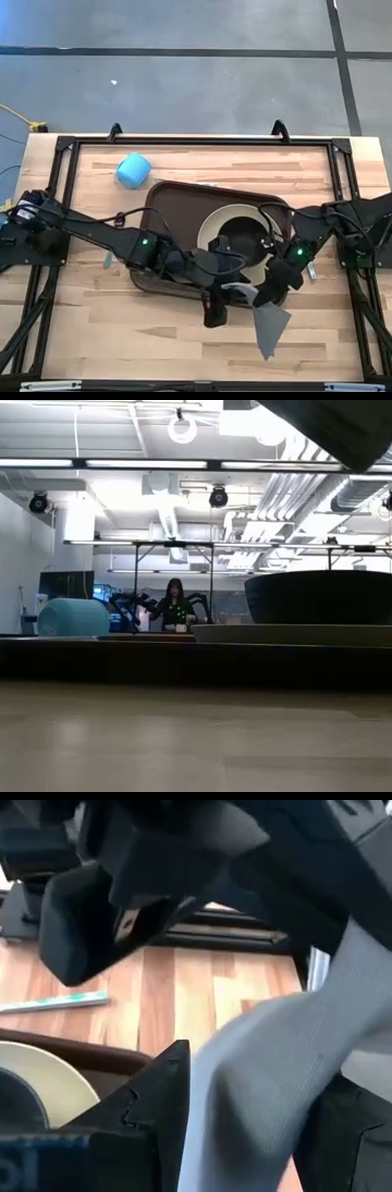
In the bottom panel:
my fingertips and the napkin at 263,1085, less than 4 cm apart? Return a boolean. True
